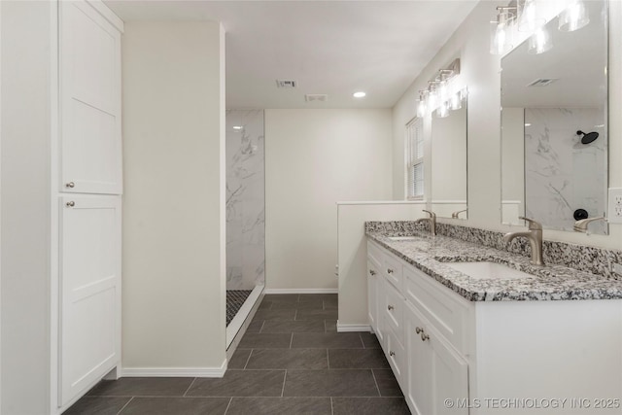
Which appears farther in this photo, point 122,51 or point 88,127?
point 122,51

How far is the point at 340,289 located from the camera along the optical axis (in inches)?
119

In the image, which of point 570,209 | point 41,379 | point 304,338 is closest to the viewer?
point 570,209

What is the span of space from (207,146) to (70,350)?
4.59 feet

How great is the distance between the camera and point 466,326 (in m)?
1.07

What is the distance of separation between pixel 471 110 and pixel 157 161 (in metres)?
2.16

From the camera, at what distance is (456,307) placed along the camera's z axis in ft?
3.71

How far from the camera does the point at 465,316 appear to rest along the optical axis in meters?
1.08

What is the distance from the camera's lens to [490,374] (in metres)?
1.01

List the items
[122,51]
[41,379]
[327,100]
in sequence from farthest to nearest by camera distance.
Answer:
[327,100]
[122,51]
[41,379]

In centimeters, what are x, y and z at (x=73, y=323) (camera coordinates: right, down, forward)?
(-127, 62, 180)

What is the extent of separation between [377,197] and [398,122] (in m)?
0.99

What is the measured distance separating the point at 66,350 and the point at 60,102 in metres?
1.28

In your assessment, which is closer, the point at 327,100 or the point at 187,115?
the point at 187,115

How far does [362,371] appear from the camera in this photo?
2.27 metres

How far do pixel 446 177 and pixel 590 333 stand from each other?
6.06ft

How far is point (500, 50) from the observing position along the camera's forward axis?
1.74 meters

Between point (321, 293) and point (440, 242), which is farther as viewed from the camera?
point (321, 293)

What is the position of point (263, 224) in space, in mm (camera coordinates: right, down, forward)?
(-620, 230, 4438)

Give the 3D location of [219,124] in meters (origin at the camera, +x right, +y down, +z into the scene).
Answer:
(-0.62, -0.56, 2.29)

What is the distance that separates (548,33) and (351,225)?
1.91 meters

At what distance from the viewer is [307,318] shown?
3.39m

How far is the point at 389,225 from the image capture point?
3008 millimetres
